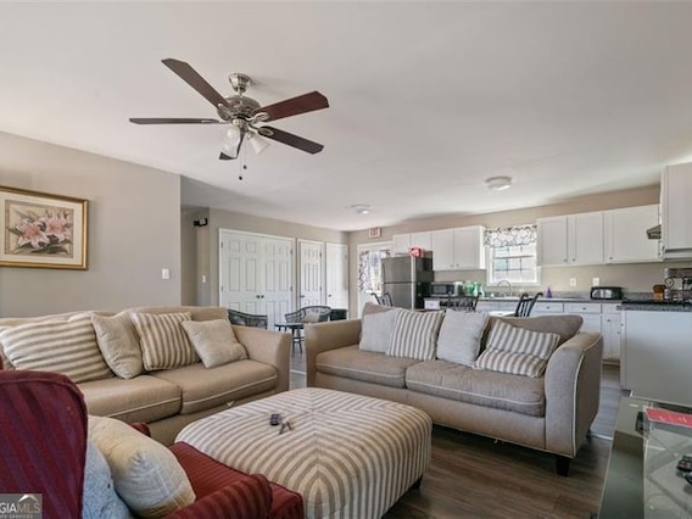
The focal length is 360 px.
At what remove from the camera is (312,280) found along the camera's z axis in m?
7.71

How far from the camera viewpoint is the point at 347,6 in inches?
67.0

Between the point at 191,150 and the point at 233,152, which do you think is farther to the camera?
the point at 191,150

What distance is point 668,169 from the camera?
3160mm

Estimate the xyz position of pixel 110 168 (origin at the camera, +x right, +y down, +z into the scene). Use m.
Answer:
(-2.43, -0.94, 3.76)

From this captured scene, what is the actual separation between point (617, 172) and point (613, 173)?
5 cm

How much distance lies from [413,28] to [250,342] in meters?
2.56

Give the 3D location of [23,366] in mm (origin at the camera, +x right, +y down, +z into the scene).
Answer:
(-1878, 623, 2140)

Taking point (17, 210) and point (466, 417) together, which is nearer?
point (466, 417)

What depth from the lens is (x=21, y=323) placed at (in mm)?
2315

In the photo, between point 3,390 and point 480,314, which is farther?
point 480,314

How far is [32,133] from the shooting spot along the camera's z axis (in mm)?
3178

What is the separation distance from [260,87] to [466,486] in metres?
2.72

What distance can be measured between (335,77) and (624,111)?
2.23 meters

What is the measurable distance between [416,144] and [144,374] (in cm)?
292

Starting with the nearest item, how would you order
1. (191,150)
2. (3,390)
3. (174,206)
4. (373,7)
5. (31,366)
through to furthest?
(3,390)
(373,7)
(31,366)
(191,150)
(174,206)

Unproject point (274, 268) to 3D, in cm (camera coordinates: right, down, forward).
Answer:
(-137, 18, 694)

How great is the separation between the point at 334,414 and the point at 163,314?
1.81m

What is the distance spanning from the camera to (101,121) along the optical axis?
2918mm

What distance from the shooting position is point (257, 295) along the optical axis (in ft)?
21.6

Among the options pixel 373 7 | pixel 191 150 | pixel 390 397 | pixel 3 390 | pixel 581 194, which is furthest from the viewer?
pixel 581 194

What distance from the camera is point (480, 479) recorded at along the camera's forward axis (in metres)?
1.97

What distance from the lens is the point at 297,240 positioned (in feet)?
24.4
